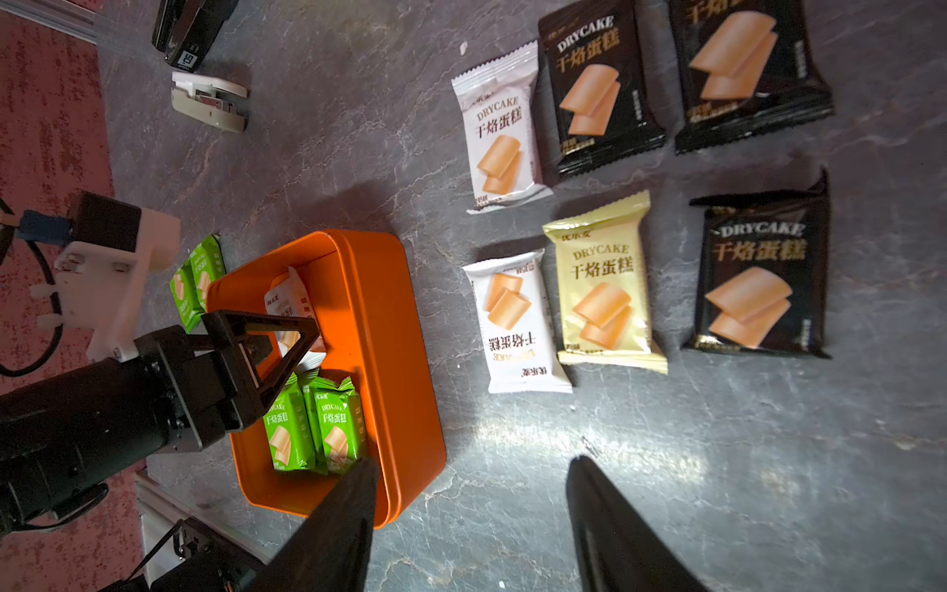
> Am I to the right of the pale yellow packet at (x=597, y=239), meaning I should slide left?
no
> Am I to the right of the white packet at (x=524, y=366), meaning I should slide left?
no
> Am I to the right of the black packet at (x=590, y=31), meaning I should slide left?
no
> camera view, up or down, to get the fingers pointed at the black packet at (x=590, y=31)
up
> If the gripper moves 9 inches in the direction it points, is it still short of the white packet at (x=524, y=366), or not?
no
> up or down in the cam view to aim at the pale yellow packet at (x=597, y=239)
up
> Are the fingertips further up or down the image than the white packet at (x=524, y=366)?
down
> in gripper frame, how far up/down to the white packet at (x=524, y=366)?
down: 1.7 inches
